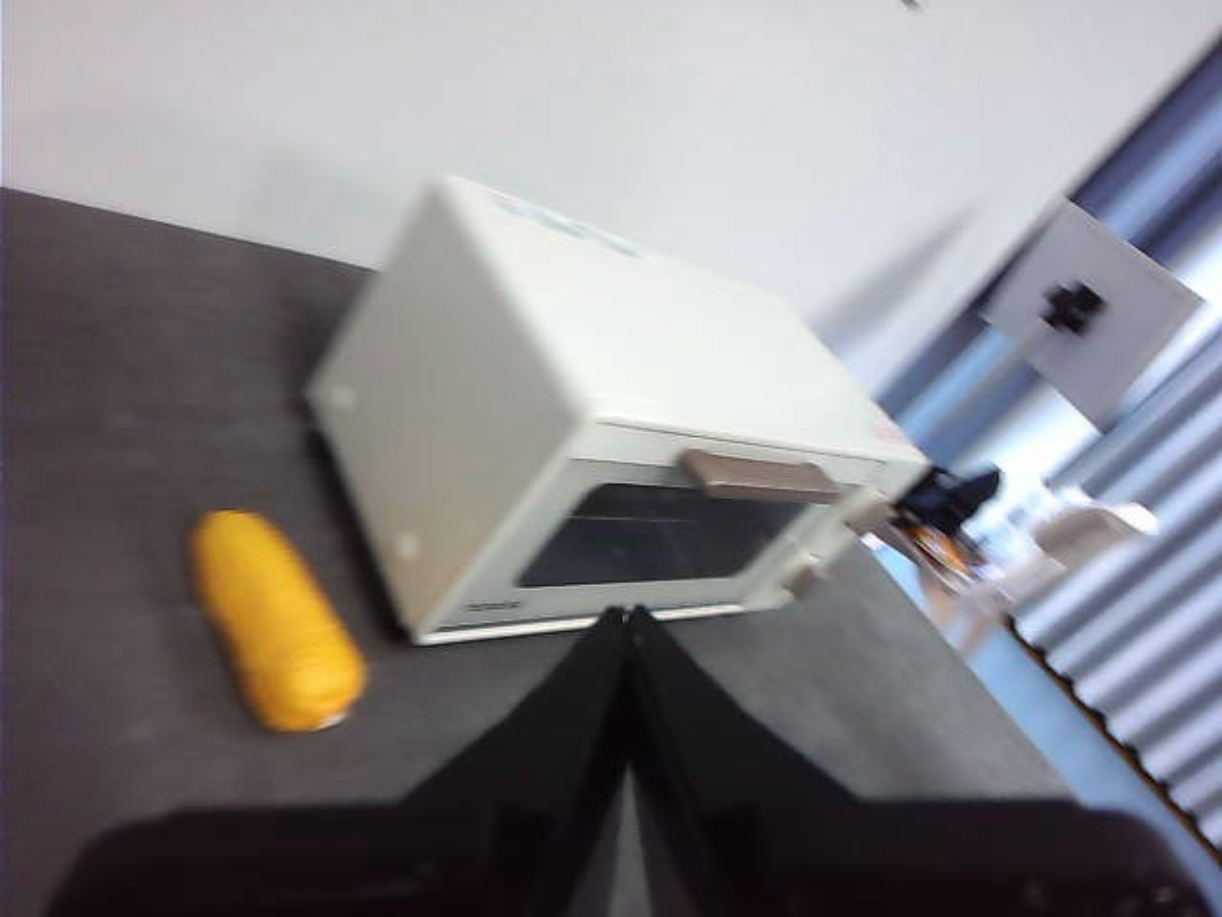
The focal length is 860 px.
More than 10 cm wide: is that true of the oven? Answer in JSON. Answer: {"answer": true}
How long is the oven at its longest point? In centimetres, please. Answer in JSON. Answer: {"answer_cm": 40.7}
